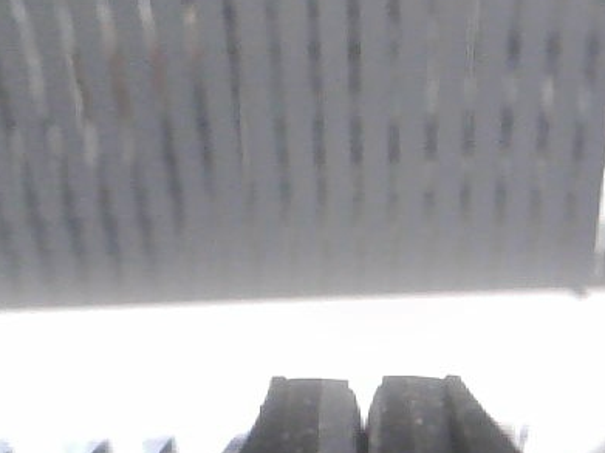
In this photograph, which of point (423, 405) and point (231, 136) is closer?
point (423, 405)

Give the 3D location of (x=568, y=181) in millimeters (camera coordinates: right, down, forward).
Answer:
(118, -20, 333)

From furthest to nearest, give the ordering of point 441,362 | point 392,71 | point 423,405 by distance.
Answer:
point 441,362 → point 392,71 → point 423,405

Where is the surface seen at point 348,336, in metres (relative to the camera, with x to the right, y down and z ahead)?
(0.022, 0.052, 0.362)

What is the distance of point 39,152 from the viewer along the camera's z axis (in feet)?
1.13

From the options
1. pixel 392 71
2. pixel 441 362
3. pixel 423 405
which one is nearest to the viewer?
pixel 423 405

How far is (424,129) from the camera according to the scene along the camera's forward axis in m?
0.33

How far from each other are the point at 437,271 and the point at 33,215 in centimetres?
18.7

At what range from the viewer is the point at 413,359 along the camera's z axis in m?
0.36

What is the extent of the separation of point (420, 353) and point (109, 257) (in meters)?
0.15

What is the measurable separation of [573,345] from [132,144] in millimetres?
219

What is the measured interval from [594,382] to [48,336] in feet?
0.85

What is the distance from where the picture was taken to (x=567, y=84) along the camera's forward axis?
0.31m

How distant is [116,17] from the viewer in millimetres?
314

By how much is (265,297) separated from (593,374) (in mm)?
158

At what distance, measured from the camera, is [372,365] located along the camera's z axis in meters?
0.37

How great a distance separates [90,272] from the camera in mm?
373

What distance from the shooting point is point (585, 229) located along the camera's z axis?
1.132 feet

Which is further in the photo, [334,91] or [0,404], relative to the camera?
[0,404]

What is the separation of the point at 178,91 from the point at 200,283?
0.314ft

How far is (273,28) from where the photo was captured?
1.019 ft

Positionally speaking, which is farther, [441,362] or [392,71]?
[441,362]

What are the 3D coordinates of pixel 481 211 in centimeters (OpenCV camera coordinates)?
(8.1, -0.7, 34.4)
